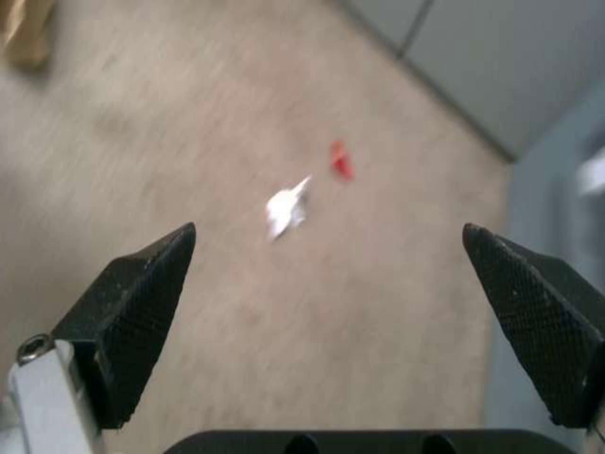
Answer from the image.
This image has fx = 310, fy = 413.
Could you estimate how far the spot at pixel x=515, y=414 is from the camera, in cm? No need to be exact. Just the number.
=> 36
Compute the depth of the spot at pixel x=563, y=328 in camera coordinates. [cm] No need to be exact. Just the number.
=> 8
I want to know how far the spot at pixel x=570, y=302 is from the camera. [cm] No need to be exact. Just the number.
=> 8
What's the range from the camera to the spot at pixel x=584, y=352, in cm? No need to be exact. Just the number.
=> 7
